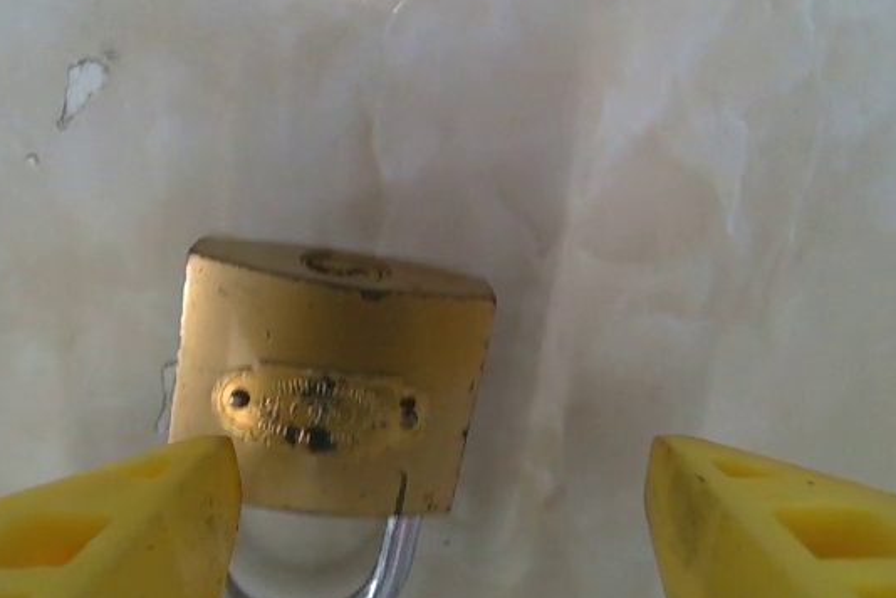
What left/right and up/down correction puts the brass padlock at column 336, row 361 dead ahead of the jaws? Answer in a sentence.
Answer: Correction is 0.6 in to the left and 0.4 in up.
From the camera, how far is the brass padlock at column 336, row 361? Tell me briefly.
Answer: Close to 3.9 in.
